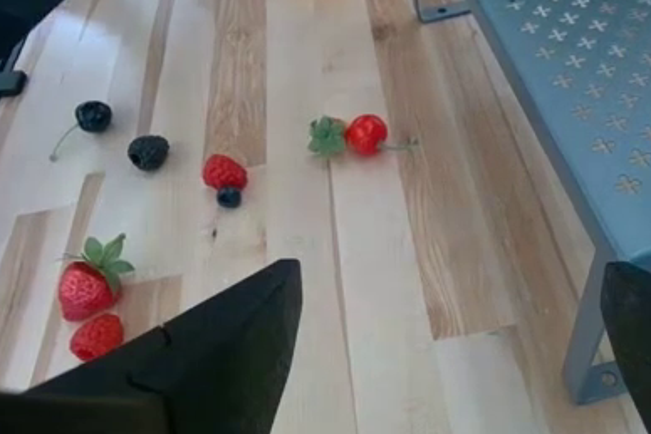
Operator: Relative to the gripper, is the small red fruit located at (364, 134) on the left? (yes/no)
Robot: Yes
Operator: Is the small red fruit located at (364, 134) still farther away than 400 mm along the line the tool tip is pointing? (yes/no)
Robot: No
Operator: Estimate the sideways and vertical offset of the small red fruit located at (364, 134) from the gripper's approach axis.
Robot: Left 36 mm, down 34 mm
